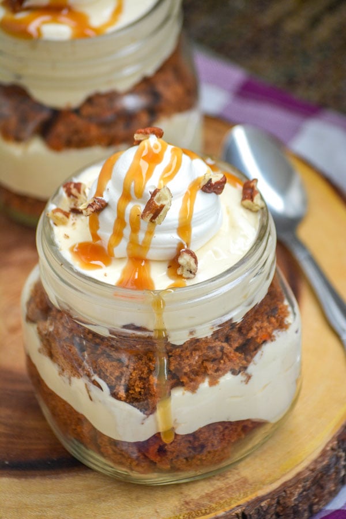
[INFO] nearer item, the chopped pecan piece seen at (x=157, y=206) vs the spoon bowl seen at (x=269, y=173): The chopped pecan piece.
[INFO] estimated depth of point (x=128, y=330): 0.332 m.
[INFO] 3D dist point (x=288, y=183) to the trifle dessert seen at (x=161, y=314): 0.165 m.
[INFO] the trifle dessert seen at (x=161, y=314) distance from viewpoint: 0.326 m.
